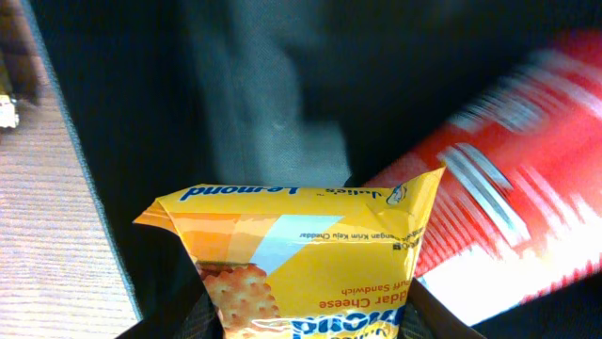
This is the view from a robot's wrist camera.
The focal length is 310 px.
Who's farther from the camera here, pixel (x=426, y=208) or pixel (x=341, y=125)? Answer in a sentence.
It's pixel (x=341, y=125).

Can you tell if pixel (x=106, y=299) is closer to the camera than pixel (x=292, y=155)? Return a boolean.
False

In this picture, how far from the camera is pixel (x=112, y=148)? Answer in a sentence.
That's 86 mm.

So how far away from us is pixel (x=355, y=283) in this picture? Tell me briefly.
About 68 mm.

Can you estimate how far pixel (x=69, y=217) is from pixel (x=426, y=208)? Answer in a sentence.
I'd say 197 mm.

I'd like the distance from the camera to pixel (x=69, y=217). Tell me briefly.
Somewhere near 176 mm.

